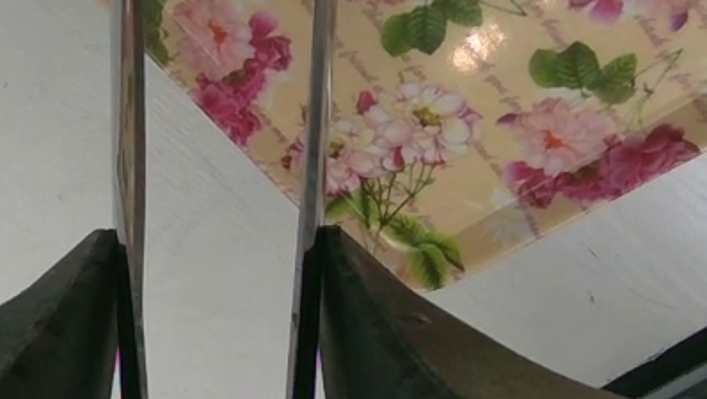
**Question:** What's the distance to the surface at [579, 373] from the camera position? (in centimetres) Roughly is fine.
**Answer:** About 36 cm.

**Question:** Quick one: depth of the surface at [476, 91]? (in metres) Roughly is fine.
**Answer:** Somewhere near 0.28 m.

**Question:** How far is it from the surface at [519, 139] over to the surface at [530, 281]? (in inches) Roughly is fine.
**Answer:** That's roughly 3 in.

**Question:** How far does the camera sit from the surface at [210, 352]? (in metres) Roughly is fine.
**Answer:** It's about 0.36 m away.

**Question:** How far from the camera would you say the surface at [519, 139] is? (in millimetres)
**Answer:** That's 290 mm.

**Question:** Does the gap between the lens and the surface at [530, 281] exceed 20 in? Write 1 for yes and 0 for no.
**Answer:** 0

